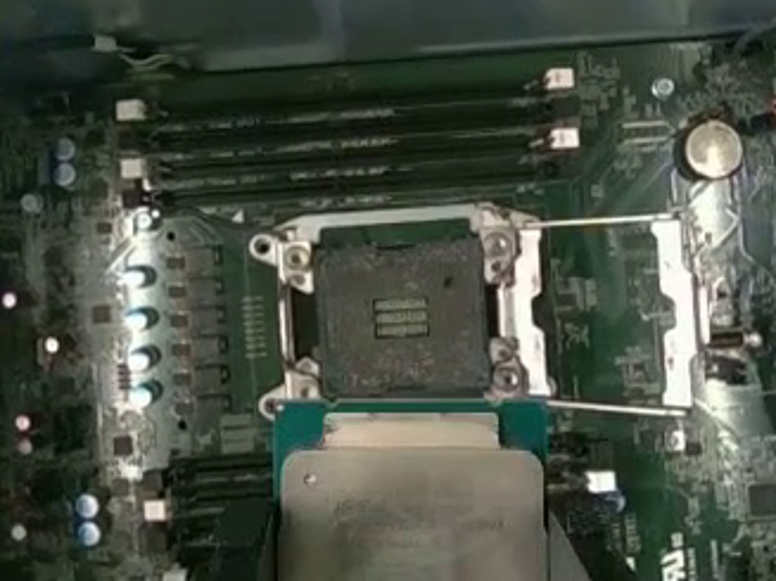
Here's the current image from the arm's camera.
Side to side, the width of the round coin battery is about 2.4cm.
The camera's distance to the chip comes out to 15.4cm.
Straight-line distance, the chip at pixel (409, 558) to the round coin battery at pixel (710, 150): 22.1cm.
